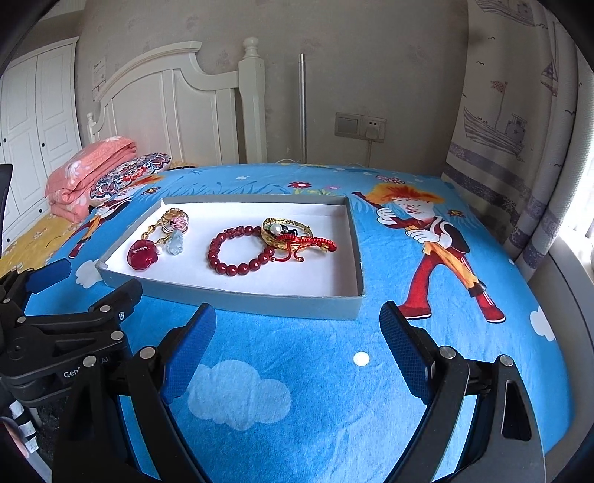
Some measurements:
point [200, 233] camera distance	27.8 cm
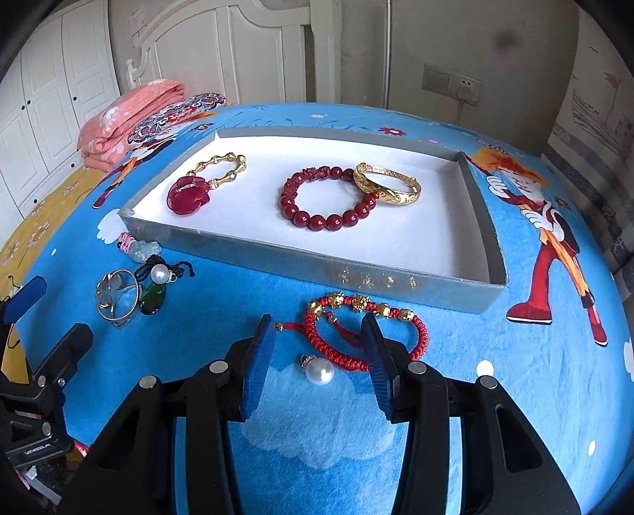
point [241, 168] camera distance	22.7 cm
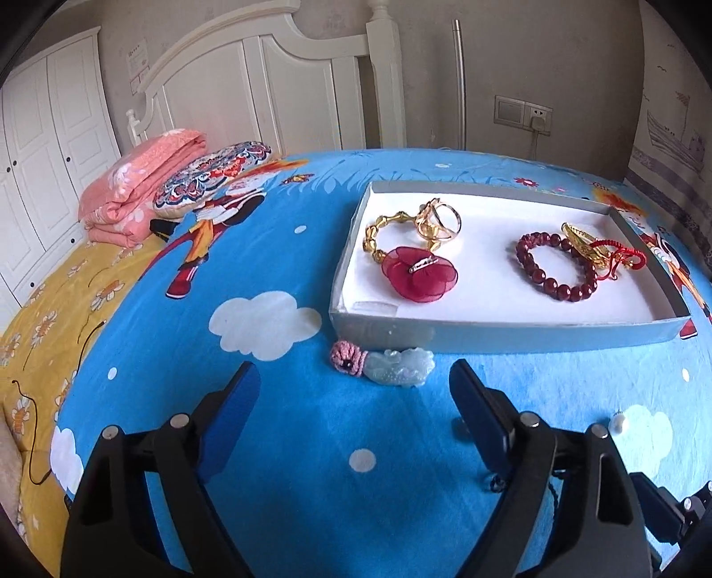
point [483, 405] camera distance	7.8 cm
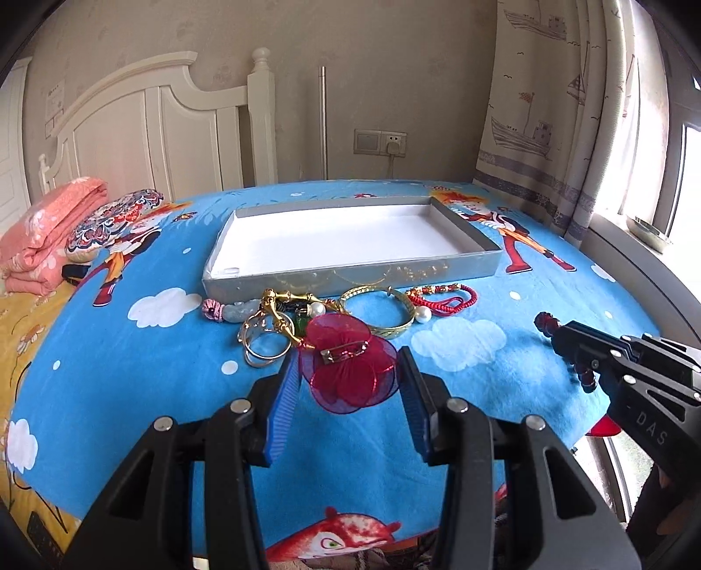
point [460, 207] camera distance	44.9 cm
